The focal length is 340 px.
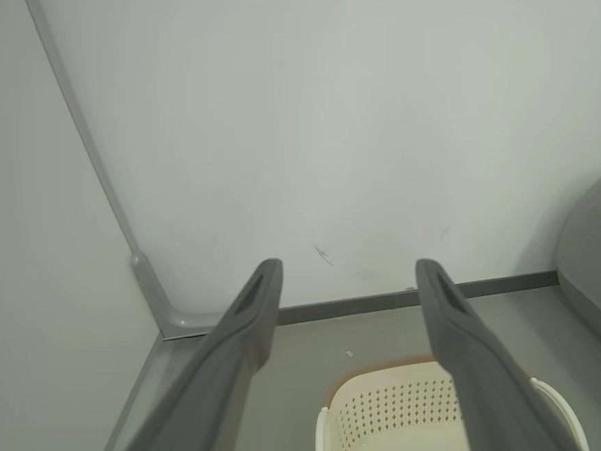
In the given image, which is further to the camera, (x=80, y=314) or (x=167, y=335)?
(x=167, y=335)

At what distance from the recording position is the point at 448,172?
1.954 feet

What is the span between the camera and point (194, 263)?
702 mm

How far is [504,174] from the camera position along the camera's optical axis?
0.594 metres

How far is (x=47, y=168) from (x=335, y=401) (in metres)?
0.488

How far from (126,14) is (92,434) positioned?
1.900 feet

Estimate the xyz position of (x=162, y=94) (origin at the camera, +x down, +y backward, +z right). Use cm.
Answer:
(-19.9, -54.7, -20.7)

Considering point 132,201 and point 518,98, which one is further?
point 132,201

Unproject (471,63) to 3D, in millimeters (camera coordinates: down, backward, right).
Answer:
(-259, -500, 270)

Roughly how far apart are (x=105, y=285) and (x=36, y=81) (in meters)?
0.300

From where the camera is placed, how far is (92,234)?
0.559 meters

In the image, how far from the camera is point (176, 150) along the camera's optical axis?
590 mm

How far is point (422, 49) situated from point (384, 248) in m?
0.373

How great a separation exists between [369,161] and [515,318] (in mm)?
471

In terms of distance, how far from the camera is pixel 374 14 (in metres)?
0.476

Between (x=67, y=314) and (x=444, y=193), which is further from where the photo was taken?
(x=444, y=193)

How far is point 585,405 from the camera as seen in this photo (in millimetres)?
488

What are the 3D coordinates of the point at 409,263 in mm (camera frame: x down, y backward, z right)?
(83, -704, 235)

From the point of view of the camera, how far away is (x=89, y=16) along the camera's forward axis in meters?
0.496

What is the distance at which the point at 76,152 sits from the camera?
1.793 ft

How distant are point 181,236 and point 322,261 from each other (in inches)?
10.71
